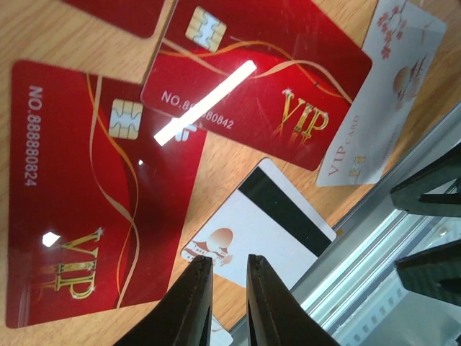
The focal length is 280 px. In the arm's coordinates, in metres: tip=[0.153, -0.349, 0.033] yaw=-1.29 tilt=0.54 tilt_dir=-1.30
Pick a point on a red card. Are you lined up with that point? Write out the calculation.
Red card: at (99, 194)
Spot straight below the gripper: (200, 232)
Offset right in the picture ~ -0.033 m
Offset up in the picture ~ 0.027 m
Picture right, in the arm's axes = (cos(yaw), sin(yaw)) = (cos(-1.29), sin(-1.29)) = (0.277, -0.961)
Picture up, in the arm's axes = (-sin(yaw), cos(yaw)) = (0.961, 0.277)
Move = offset right * picture right + offset up * picture up = -0.033 * (0.277, -0.961) + 0.027 * (0.961, 0.277) = (0.017, 0.039) m
Target = tip + move = (0.153, -0.349) + (0.017, 0.039) = (0.170, -0.310) m
Distance to move = sqrt(0.017**2 + 0.039**2) = 0.043 m
Lined up (within 0.02 m)? 0.043 >= 0.02, so no
